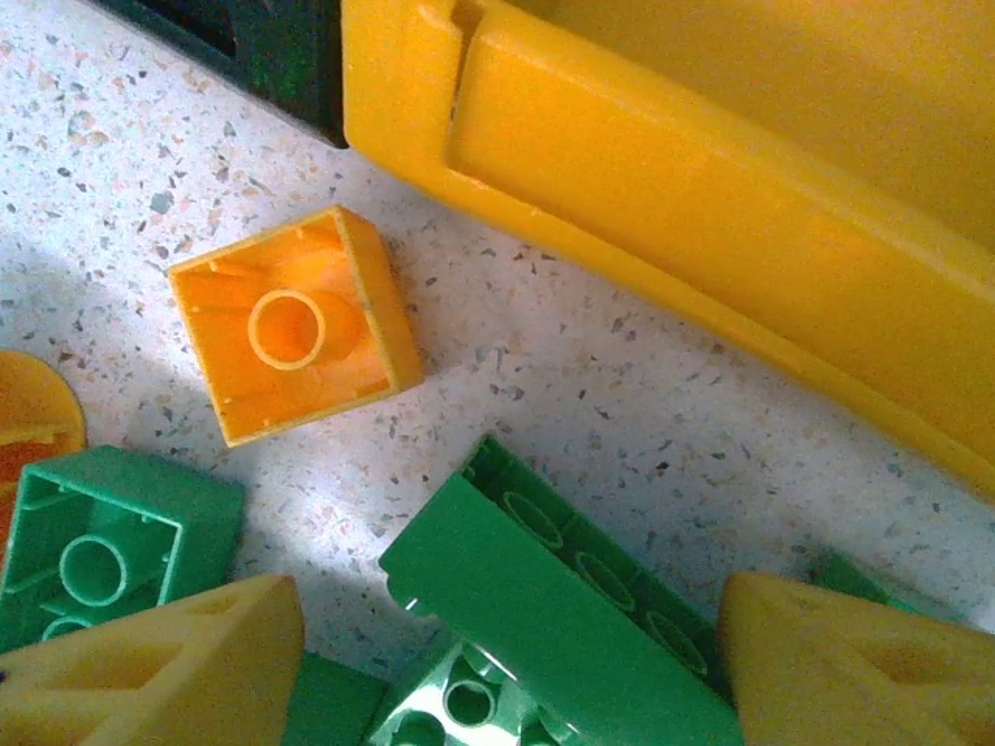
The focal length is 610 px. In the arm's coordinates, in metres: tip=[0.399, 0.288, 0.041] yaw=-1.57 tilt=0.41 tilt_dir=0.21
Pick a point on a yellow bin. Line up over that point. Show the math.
Yellow bin: pixel (700, 171)
Where the gripper would land: (508, 605)
Gap right in the picture ≈ 0.024 m
Gap up in the picture ≈ 0.059 m
Picture right, in the arm's axes = (cos(yaw), sin(yaw)) = (cos(-1.57), sin(-1.57)) = (0.001, -1.000)
Picture up, in the arm's axes = (-sin(yaw), cos(yaw)) = (1.000, 0.001)
Move = gap right * picture right + gap up * picture up = 0.024 * (0.001, -1.000) + 0.059 * (1.000, 0.001) = (0.059, -0.024) m
Target = tip + move = (0.399, 0.288) + (0.059, -0.024) = (0.458, 0.264) m
Distance to move = sqrt(0.059^2 + (-0.024)^2) = 0.064 m
Lined up to begin with (within 0.02 m)? 0.064 >= 0.02, so no
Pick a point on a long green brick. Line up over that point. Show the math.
Long green brick: pixel (558, 608)
Where the gripper would land: (508, 605)
Gap right in the picture ≈ 0.008 m
Gap up in the picture ≈ 0.003 m
Picture right, in the arm's axes = (cos(yaw), sin(yaw)) = (cos(-1.57), sin(-1.57)) = (0.001, -1.000)
Picture up, in the arm's axes = (-sin(yaw), cos(yaw)) = (1.000, 0.001)
Move = gap right * picture right + gap up * picture up = 0.008 * (0.001, -1.000) + 0.003 * (1.000, 0.001) = (0.003, -0.008) m
Target = tip + move = (0.399, 0.288) + (0.003, -0.008) = (0.402, 0.280) m
Distance to move = sqrt(0.003^2 + (-0.008)^2) = 0.009 m
Lined up to begin with (within 0.02 m)? 0.009 < 0.02, so yes
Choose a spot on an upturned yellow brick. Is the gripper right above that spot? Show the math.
Upturned yellow brick: pixel (296, 327)
Where the gripper would land: (508, 605)
Gap right in the picture ≈ -0.038 m
Gap up in the picture ≈ 0.044 m
Picture right, in the arm's axes = (cos(yaw), sin(yaw)) = (cos(-1.57), sin(-1.57)) = (0.001, -1.000)
Picture up, in the arm's axes = (-sin(yaw), cos(yaw)) = (1.000, 0.001)
Move = gap right * picture right + gap up * picture up = -0.038 * (0.001, -1.000) + 0.044 * (1.000, 0.001) = (0.044, 0.038) m
Target = tip + move = (0.399, 0.288) + (0.044, 0.038) = (0.443, 0.326) m
Distance to move = sqrt(0.044^2 + 0.038^2) = 0.058 m
Lined up (within 0.02 m)? 0.058 >= 0.02, so no
